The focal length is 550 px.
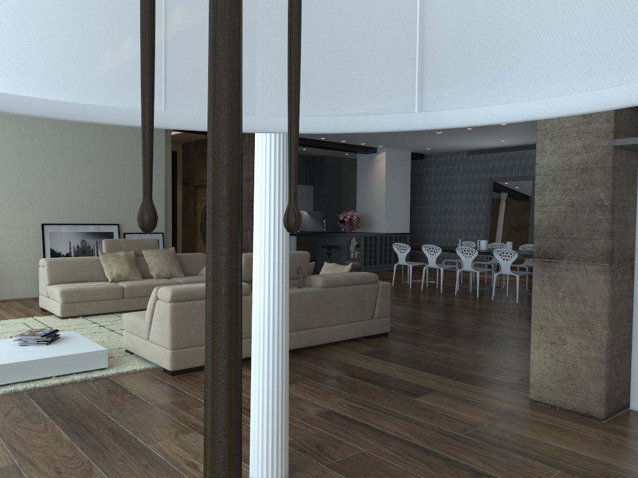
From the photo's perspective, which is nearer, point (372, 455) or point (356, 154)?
point (372, 455)

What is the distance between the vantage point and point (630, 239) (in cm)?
366

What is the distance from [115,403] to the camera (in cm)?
373

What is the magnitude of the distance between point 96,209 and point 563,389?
24.9 feet

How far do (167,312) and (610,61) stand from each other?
13.9ft

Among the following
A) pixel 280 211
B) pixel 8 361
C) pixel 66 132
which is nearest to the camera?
pixel 280 211

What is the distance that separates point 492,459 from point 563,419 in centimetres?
89

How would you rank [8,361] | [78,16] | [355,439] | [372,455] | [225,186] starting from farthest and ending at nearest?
[8,361], [355,439], [372,455], [78,16], [225,186]

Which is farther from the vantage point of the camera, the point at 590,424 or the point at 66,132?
the point at 66,132

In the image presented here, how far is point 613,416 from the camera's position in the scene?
11.8ft

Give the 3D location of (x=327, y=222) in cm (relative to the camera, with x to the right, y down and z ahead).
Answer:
(23, -45, 1521)

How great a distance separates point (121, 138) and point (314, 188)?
22.8ft

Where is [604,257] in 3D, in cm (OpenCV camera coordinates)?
(179, 12, 348)

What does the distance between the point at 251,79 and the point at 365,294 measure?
5.20 metres

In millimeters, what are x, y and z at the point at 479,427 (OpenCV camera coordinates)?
(980, 1155, 3375)

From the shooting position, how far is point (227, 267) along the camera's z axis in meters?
0.25

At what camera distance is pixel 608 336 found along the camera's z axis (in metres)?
3.49

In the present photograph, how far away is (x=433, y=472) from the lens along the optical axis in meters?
2.77

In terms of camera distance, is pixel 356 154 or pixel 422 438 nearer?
pixel 422 438

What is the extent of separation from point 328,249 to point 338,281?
674 cm

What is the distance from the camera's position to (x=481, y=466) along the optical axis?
112 inches

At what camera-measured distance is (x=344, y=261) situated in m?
12.6

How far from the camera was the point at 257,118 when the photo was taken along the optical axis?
1.95 ft
